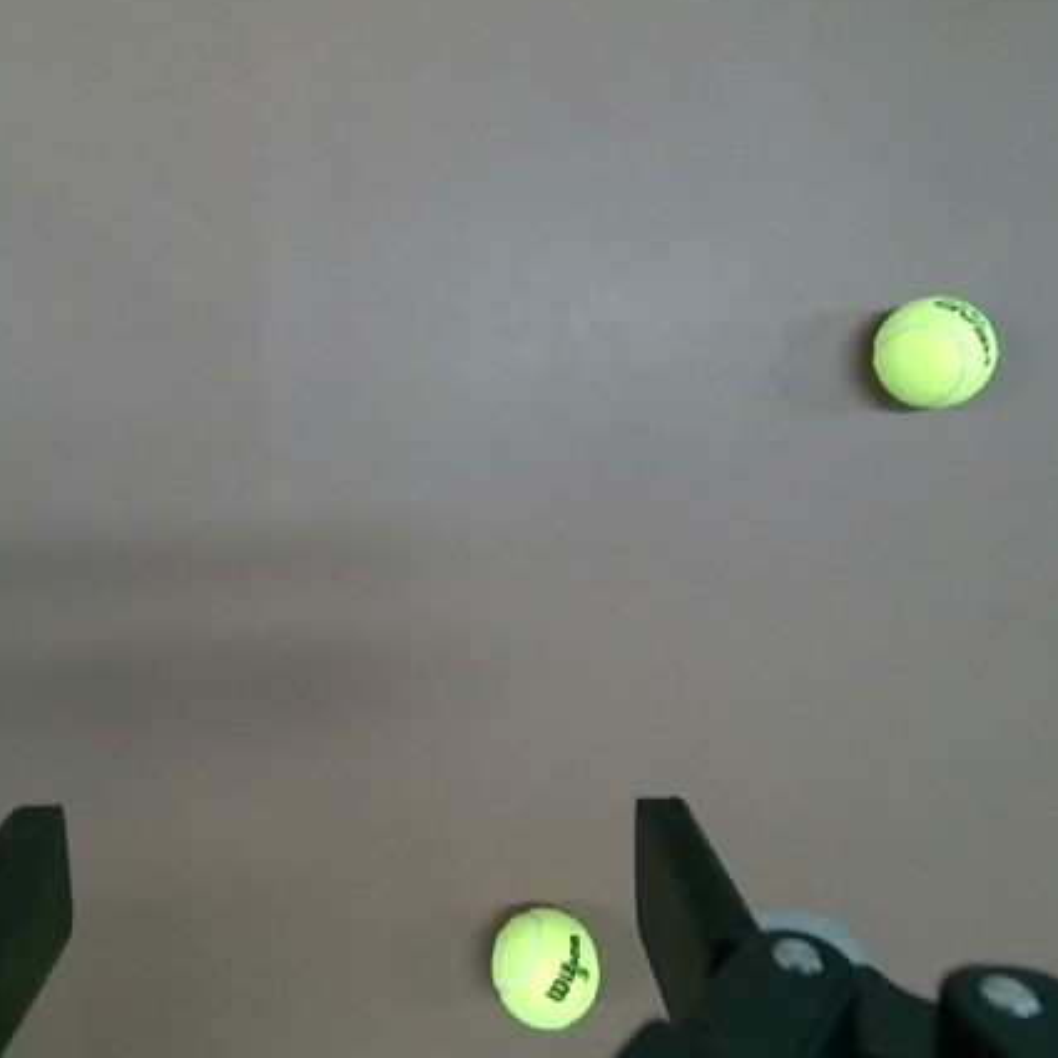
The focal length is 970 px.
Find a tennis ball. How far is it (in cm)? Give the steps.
Position in the image: (546, 959)
Edges: (494, 968), (598, 968)
Size in pixels = 598 - 494 = 104 px
Actual size: about 6.5 cm
Depth = focal length * actual size / size in pixels = 970 * 6.5 / 104 = 60.6 cm
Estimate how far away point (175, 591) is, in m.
0.635
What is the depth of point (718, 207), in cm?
60.7
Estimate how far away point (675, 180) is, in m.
0.606
